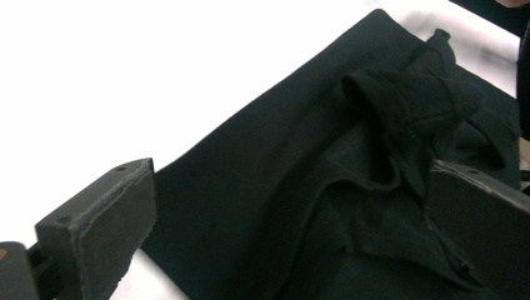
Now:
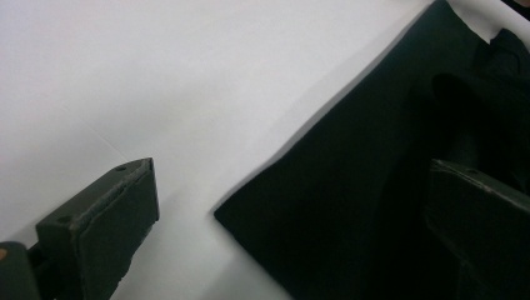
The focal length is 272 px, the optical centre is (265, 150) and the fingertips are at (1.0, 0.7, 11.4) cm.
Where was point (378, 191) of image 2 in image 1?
[273, 184]
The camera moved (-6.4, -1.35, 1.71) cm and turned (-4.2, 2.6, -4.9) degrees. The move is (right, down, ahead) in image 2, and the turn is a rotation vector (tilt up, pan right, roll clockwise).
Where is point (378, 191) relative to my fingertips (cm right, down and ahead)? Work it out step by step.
Same point in image 1: (273, 184)
Lens distortion: small
With the camera's turn undone = (273, 184) rotated by (4.2, -2.6, 4.9) degrees = (259, 164)
Disparity in x = 259 - 378 = -119 px
Pixels from centre = 259 - 265 = -6 px
Depth = (focal length * move right - pixels from centre * move ahead) / disparity = (272 * (-6.4) - (-6) * 1.71) / (-119) = (-1740.8 - (-10.26)) / (-119) = -1730.54 / (-119) = 14.5 cm
Right of the camera = (x - centre x) * depth / focal length = (378 - 265) * 14.5 / 272 = 6.0 cm
Down from the camera = (y - centre y) * depth / focal length = (191 - 150) * 14.5 / 272 = 2.2 cm
From the fingertips = (right, down, depth) - fingertips = (6.0, 2.2, 14.5) - (1.0, 0.7, 11.4) = (5.0, 1.5, 3.1) cm
Between the fingers? no
